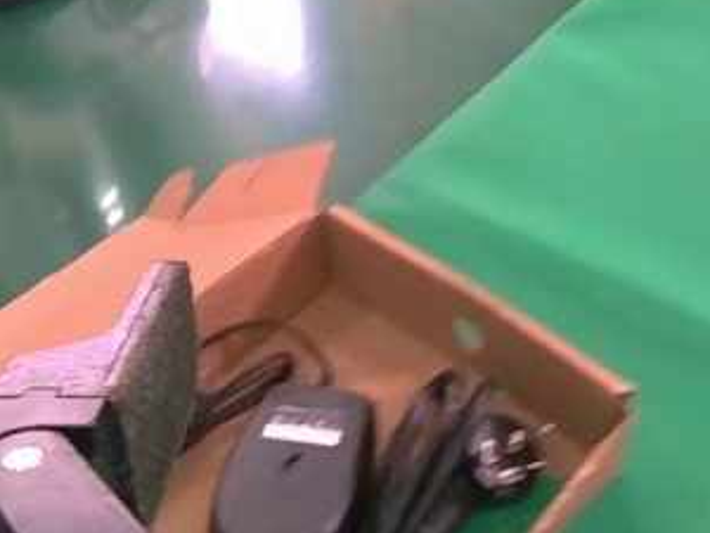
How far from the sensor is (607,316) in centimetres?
48.3

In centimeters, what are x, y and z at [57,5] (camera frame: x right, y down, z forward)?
(-65.5, -58.1, 233.7)

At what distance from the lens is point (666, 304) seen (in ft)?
1.595

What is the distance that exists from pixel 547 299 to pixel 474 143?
11.7 centimetres

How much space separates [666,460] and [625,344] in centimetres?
6.4

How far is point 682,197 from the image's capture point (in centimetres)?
53.3

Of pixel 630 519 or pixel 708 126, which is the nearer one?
pixel 630 519

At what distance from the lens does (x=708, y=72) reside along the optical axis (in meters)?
0.601

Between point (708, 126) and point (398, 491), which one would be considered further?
point (708, 126)

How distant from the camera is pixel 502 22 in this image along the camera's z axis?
7.097 ft

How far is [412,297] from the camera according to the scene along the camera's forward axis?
1.520 feet

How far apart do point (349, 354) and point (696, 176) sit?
0.714 feet

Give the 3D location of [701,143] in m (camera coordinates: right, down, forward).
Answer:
(0.194, -0.069, 0.560)

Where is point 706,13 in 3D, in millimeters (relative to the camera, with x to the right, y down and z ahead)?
(225, -162, 639)

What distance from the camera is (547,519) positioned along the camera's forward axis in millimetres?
368

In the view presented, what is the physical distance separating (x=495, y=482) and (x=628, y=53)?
0.318 metres

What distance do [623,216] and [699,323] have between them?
3.04 inches

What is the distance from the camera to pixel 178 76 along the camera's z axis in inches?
83.86

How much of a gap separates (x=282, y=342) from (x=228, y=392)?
1.40 inches

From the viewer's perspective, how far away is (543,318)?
0.484 meters
